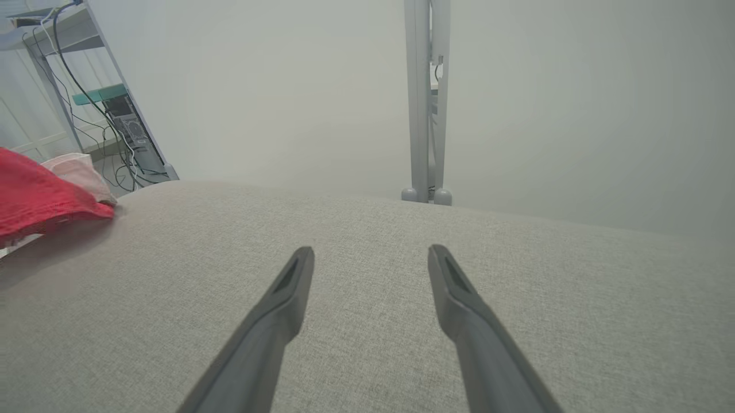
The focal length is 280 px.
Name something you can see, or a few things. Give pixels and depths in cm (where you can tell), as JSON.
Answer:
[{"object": "grey post", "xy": [422, 103], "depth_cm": 55.7}, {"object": "garment", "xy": [35, 198]}]

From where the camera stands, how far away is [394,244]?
0.942 ft

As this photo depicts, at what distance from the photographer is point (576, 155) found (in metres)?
0.488

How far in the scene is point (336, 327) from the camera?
0.677 ft

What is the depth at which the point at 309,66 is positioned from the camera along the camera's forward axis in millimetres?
607

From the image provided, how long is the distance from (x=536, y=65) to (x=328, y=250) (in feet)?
1.477

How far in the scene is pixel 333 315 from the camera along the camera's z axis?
0.216 metres

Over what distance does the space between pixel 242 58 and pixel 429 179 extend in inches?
20.91

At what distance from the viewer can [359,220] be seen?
0.337 meters

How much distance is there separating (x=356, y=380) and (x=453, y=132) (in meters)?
0.517

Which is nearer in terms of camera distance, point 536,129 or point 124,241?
point 124,241

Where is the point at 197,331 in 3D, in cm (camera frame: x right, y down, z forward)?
(-13.2, 8.0, 21.9)

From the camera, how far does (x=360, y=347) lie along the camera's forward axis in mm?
190

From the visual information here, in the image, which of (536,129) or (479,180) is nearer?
(536,129)

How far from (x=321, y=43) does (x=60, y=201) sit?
0.504 metres

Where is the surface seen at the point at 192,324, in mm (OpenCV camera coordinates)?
(-140, 76, 226)

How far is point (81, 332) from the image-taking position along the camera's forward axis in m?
0.235

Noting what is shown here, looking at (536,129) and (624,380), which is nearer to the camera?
(624,380)
